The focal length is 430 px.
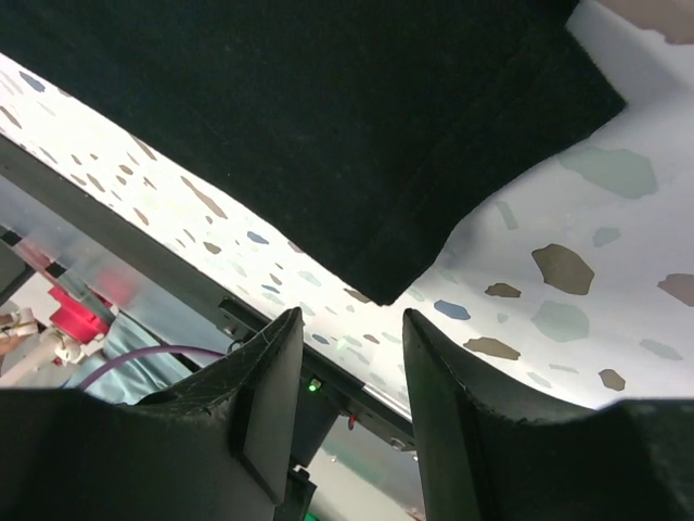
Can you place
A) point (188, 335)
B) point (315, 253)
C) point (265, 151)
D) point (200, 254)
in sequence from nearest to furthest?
point (265, 151) < point (315, 253) < point (200, 254) < point (188, 335)

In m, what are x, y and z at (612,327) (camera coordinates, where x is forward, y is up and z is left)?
(0.131, -0.019, -0.080)

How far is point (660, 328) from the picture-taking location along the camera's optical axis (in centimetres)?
12.0

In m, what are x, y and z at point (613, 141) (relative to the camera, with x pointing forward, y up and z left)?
(0.088, 0.026, -0.054)

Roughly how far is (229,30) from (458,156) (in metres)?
0.072

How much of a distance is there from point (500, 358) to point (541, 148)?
11.7 cm

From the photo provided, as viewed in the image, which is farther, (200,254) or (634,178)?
(200,254)

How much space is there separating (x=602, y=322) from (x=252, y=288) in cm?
22.3

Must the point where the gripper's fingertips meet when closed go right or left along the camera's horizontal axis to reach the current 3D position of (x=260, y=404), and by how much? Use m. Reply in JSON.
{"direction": "left", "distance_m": 0.017}

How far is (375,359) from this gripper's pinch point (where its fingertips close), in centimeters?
13.0

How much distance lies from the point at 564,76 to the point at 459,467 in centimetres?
6.9

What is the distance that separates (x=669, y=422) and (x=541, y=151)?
0.070 m

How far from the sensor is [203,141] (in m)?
0.160

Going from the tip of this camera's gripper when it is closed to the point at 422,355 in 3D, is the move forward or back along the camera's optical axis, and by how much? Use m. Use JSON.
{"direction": "back", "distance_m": 0.042}

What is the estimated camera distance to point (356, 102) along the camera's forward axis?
11.0cm

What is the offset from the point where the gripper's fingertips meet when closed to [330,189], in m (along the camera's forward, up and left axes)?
(-0.009, 0.043, 0.007)

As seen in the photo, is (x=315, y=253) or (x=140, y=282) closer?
(x=315, y=253)

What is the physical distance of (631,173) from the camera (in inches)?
3.56

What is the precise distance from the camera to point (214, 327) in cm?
44.5

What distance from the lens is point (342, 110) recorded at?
4.53 inches

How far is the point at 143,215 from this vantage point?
0.304 meters

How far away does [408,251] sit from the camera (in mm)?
138

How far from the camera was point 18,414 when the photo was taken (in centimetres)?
3.3

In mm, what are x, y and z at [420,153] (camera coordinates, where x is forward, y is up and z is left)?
(111, 29, -17)

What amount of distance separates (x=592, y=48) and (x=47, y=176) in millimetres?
419

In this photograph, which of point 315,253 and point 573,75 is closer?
point 573,75

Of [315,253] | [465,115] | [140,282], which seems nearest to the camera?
[465,115]
